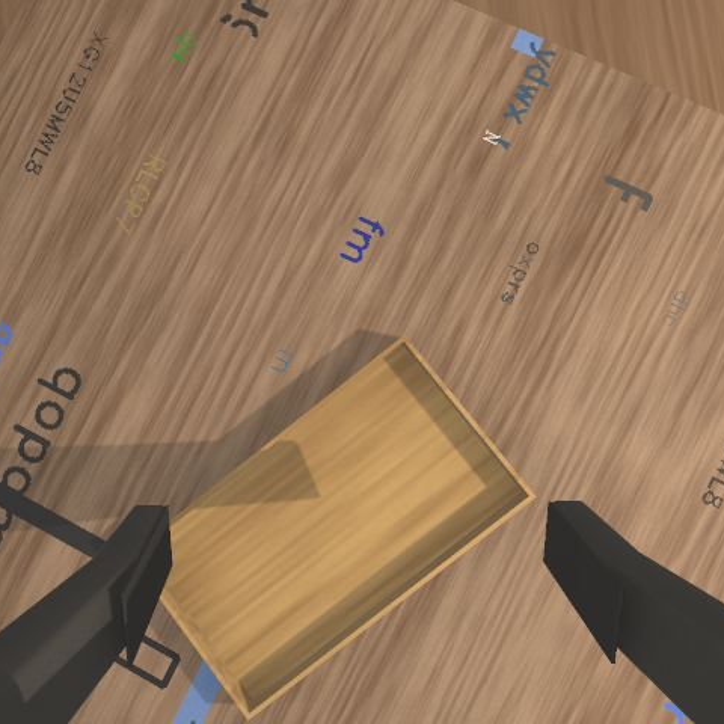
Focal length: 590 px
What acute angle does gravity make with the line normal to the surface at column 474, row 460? 0 degrees
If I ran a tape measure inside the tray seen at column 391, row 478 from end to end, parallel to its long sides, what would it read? 0.11 metres
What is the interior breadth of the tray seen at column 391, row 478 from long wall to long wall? 0.06 metres
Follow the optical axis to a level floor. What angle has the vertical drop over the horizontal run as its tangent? 87 degrees
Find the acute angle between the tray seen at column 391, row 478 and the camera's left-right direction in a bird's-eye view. 39 degrees
